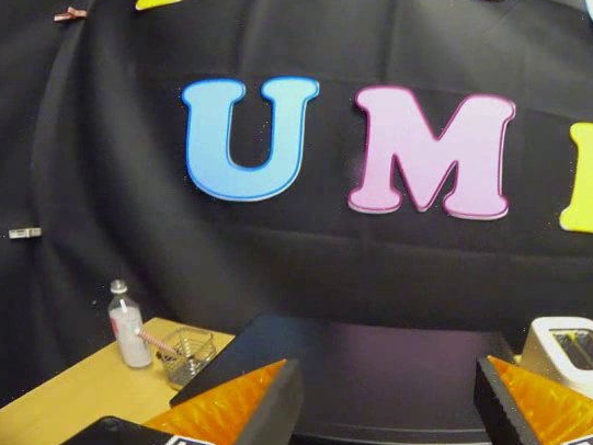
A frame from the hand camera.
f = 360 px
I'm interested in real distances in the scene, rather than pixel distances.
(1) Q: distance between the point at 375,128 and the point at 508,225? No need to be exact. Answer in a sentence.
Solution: It's about 377 millimetres.
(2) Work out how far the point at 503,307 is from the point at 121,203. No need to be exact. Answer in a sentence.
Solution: I get 954 millimetres.
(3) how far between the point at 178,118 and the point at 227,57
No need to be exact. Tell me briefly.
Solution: About 199 millimetres apart.
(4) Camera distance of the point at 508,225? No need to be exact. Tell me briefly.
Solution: 678 millimetres from the camera.
